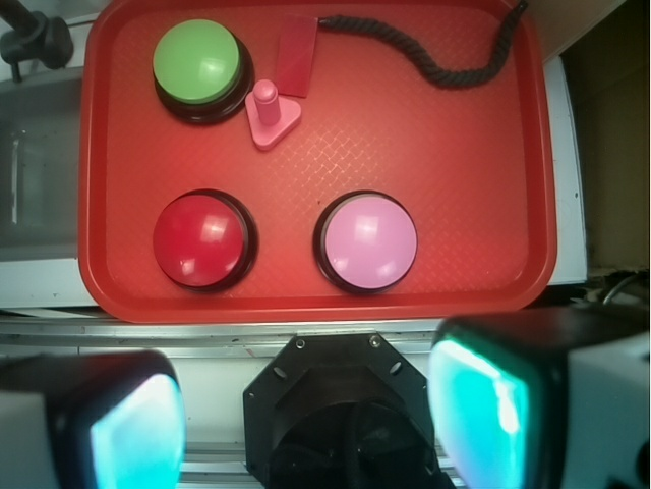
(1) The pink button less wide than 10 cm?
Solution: Yep
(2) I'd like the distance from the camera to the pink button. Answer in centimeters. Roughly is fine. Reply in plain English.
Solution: The camera sees the pink button at a depth of 26 cm.
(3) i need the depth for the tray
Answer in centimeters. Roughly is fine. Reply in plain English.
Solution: Measured from the camera, the tray is 29 cm away.
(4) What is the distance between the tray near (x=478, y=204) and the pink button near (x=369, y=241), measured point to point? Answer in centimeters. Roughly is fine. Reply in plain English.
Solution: distance from the tray to the pink button is roughly 12 cm
